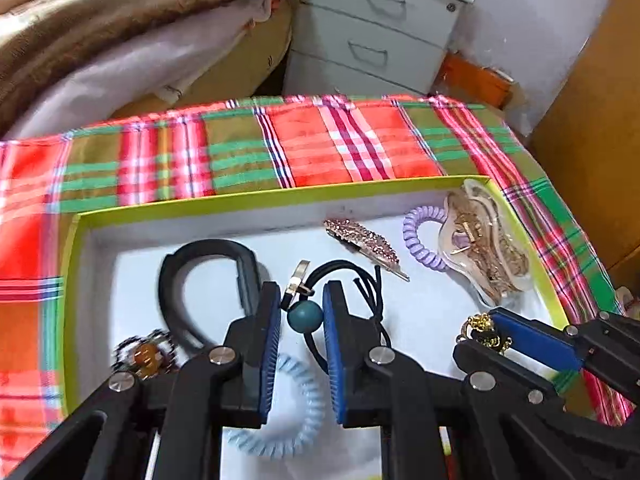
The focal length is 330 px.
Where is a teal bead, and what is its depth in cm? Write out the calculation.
Position in the image: (306, 315)
Endpoints: (293, 329), (318, 304)
Size in pixels = √((318 − 293)² + (329 − 304)²) = 35 px
Real size ≈ 1.4 cm
Depth = focal length × real size / size in pixels = 330 × 1.4 / 35 = 13.2 cm
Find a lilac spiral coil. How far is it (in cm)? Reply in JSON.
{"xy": [426, 213], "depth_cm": 22.0}
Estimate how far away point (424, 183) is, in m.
0.21
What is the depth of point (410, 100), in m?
0.32
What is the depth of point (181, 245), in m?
0.18
